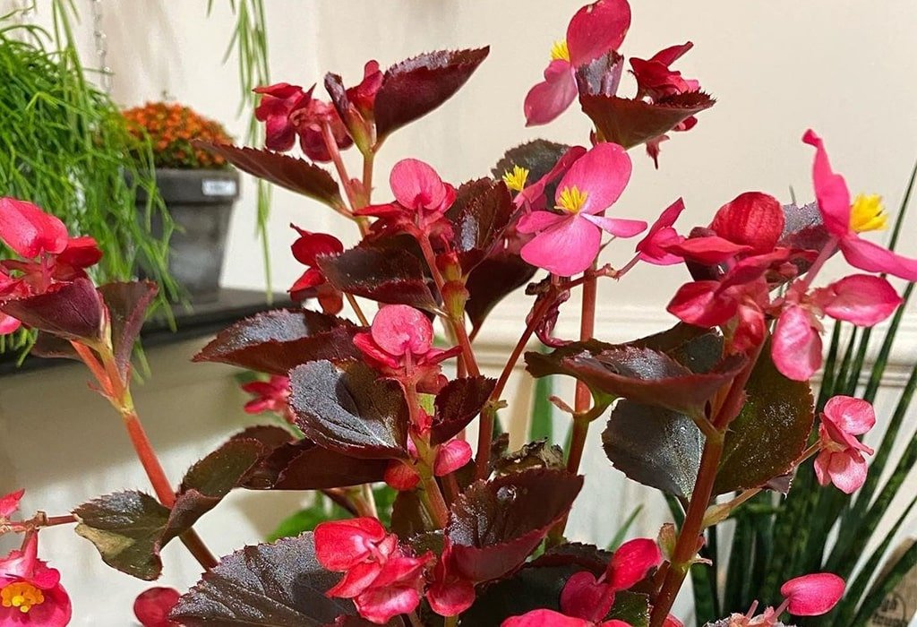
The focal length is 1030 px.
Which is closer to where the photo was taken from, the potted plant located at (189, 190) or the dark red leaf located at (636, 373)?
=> the dark red leaf
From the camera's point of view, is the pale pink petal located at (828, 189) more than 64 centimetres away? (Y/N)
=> N
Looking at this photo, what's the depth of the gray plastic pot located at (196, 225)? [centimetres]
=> 85 centimetres
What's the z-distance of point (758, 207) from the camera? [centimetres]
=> 41 centimetres
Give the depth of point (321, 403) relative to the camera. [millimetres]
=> 458 millimetres
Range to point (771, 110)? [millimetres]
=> 939 millimetres
